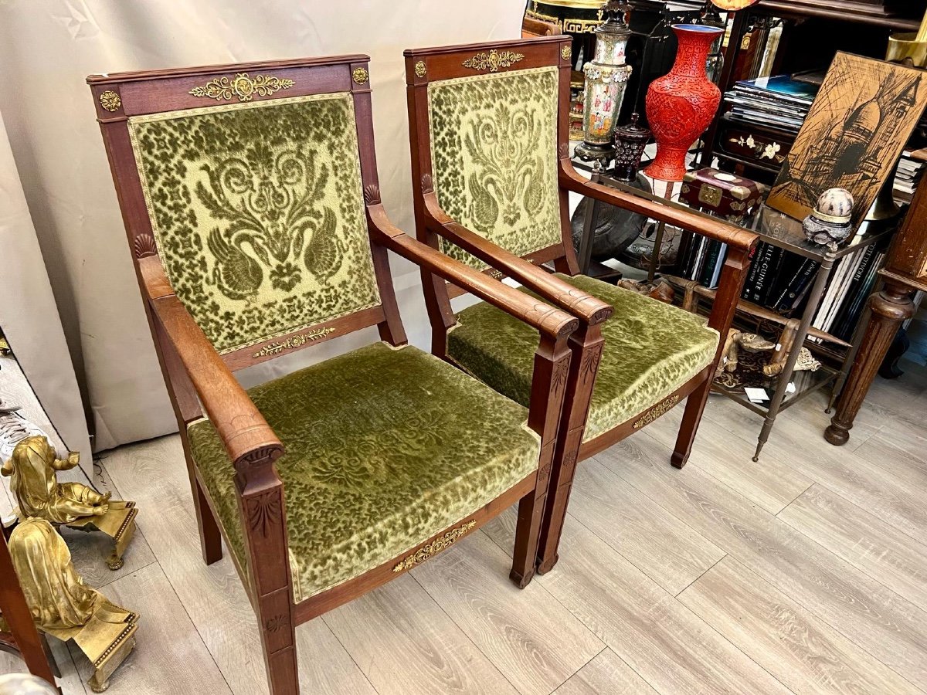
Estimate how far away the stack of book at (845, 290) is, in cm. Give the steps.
Opposite edges: (880, 241), (837, 336)
Actual size ≈ 31.4 cm
Size in the image = √((880 − 837)² + (336 − 241)²) = 104 px
Focal length ≈ 660 px
Distance = focal length × actual size ÷ size in the image = 660 × 31.4 ÷ 104 = 199.3 cm
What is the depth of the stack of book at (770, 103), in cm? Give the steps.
Opposite edges: (725, 91), (809, 109)
Actual size ≈ 25.7 cm
Size in the image = √((809 − 725)² + (109 − 91)²) = 86 px
Distance = focal length × actual size ÷ size in the image = 660 × 25.7 ÷ 86 = 197.2 cm
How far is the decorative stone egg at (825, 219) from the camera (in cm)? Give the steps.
Opposite edges: (833, 187), (833, 251)
Actual size ≈ 15.1 cm
Size in the image = 251 − 187 = 64 px
Distance = focal length × actual size ÷ size in the image = 660 × 15.1 ÷ 64 = 155.7 cm
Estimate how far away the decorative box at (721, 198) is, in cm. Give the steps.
Opposite edges: (682, 181), (758, 206)
Actual size ≈ 21.8 cm
Size in the image = √((758 − 682)² + (206 − 181)²) = 80 px
Distance = focal length × actual size ÷ size in the image = 660 × 21.8 ÷ 80 = 179.8 cm
